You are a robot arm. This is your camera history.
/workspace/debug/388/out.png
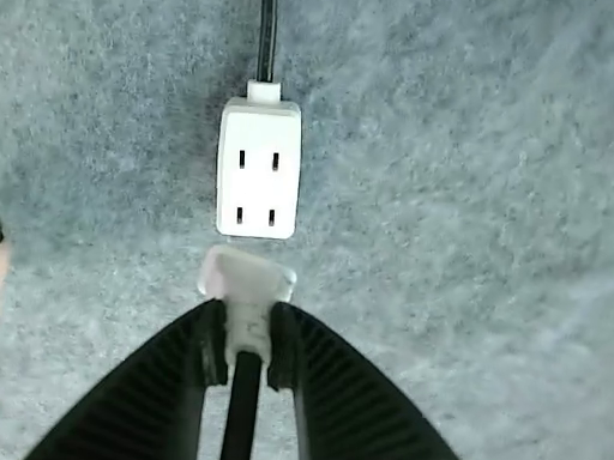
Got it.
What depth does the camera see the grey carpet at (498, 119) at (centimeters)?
23.5
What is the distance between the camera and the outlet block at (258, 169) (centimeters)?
19.7
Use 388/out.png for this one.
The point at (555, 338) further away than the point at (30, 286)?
Yes
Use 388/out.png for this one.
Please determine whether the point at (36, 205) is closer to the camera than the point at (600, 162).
Yes
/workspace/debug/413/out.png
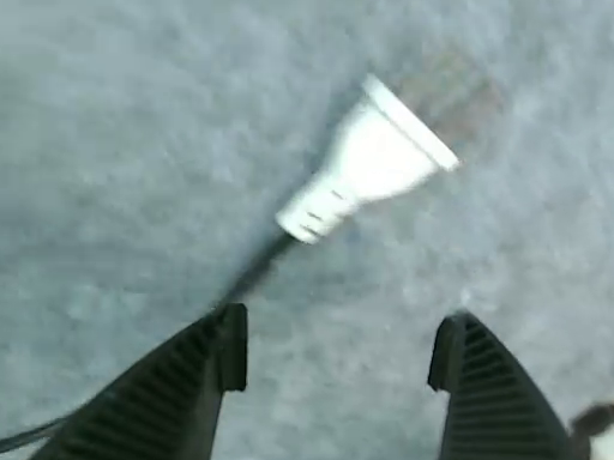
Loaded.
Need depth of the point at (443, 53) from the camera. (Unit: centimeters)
11.3
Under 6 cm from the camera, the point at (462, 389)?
No
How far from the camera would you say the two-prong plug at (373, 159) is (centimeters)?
11.7
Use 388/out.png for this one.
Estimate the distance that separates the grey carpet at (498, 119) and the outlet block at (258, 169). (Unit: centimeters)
10.9
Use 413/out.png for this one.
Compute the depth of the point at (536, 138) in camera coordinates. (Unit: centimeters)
12.3
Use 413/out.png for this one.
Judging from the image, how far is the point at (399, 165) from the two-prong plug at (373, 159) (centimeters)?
0.6
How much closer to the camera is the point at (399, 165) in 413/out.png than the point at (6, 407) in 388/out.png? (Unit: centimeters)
14.7
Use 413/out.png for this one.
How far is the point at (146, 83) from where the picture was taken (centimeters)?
11.5
